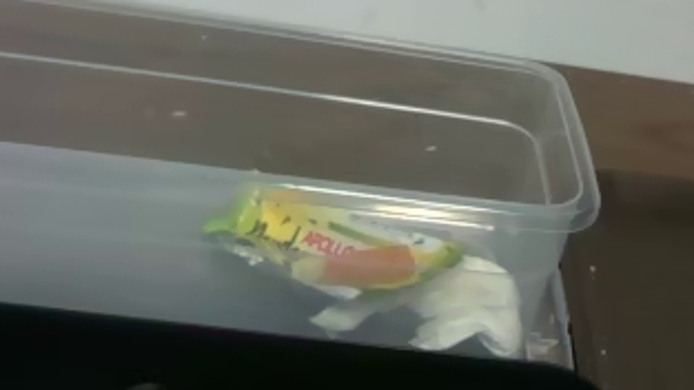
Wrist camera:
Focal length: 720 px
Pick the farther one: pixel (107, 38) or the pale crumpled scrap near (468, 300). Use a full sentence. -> Ranking pixel (107, 38) and the pale crumpled scrap near (468, 300) by depth, the farther comes out as pixel (107, 38).
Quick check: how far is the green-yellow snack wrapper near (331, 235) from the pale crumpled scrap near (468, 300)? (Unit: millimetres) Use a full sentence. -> A straight line from the green-yellow snack wrapper near (331, 235) to the pale crumpled scrap near (468, 300) would be 62 mm long.
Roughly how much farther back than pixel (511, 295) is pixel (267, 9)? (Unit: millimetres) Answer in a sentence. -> The depth of pixel (267, 9) minus the depth of pixel (511, 295) comes out to 331 mm.
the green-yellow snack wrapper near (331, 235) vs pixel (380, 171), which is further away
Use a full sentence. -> Between the green-yellow snack wrapper near (331, 235) and pixel (380, 171), the object deeper in the scene is pixel (380, 171).
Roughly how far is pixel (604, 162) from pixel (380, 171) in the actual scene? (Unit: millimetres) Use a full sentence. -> Taking depth into account, pixel (604, 162) and pixel (380, 171) are 168 mm apart.
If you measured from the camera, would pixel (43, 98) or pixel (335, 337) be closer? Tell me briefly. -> Depth-wise, of pixel (43, 98) and pixel (335, 337), the nearer is pixel (335, 337).
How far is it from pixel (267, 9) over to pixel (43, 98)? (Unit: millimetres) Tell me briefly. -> Straight-line distance, pixel (267, 9) to pixel (43, 98): 251 mm.
